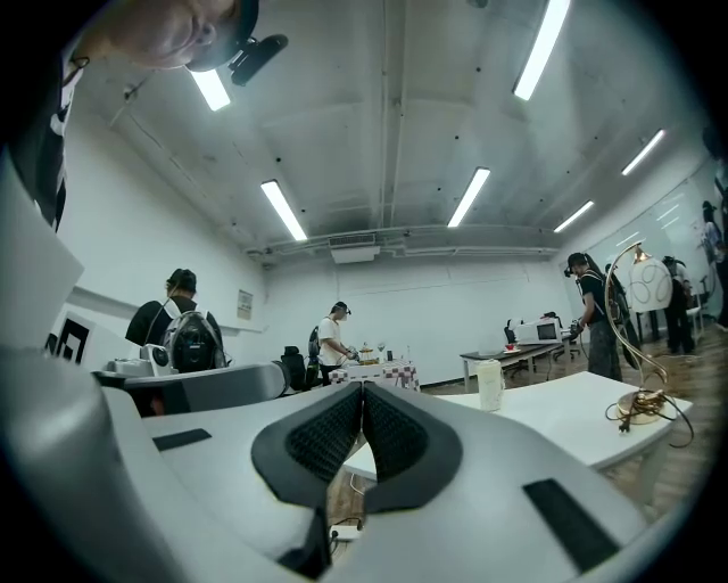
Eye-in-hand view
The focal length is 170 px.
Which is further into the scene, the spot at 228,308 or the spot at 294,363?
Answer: the spot at 294,363
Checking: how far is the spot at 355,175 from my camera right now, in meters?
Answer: about 2.26 metres
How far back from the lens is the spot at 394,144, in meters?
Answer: about 1.81 metres
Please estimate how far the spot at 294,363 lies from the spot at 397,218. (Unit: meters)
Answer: about 3.63 metres
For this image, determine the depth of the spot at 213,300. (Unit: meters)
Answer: about 2.17 metres
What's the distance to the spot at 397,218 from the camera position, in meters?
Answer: about 3.48 metres
